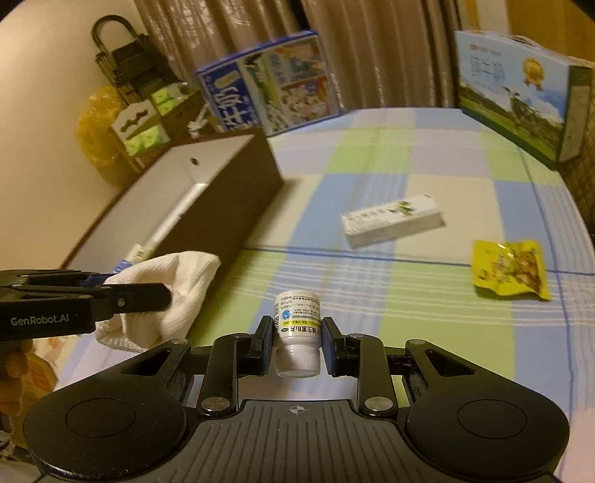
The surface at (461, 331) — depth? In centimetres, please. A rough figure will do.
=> 24
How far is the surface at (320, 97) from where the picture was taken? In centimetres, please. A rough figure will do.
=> 56
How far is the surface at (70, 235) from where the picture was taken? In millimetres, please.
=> 1264
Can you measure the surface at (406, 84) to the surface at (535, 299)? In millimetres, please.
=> 1432
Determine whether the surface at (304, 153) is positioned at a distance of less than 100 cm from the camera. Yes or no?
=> yes
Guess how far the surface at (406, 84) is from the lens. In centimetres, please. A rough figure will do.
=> 121
